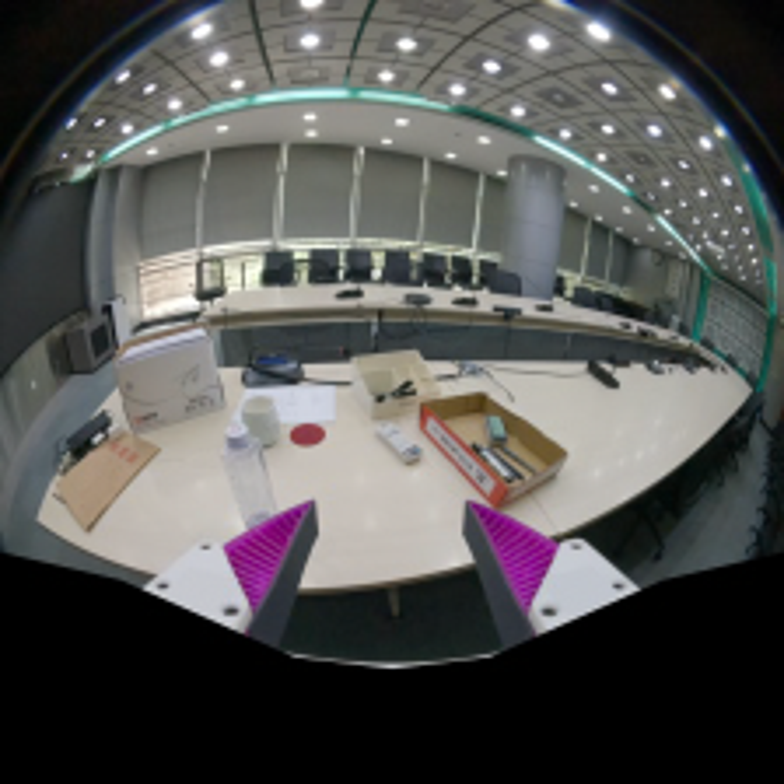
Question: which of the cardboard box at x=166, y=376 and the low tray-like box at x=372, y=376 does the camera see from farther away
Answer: low tray-like box

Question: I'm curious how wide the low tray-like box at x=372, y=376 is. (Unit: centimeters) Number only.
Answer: 23.7

